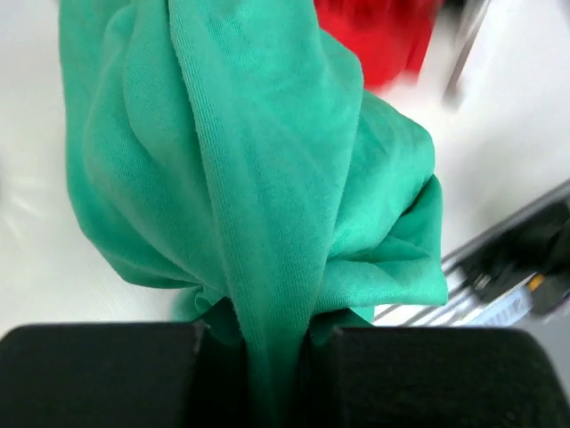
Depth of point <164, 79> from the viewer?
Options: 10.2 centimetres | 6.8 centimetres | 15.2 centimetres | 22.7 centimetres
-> 10.2 centimetres
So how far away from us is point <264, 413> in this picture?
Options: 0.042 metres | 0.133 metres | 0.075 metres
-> 0.075 metres
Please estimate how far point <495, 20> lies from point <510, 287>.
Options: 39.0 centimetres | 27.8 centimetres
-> 39.0 centimetres
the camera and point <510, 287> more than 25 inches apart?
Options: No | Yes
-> No
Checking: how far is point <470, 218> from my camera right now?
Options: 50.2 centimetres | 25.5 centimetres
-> 50.2 centimetres
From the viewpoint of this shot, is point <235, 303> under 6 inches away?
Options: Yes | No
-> Yes
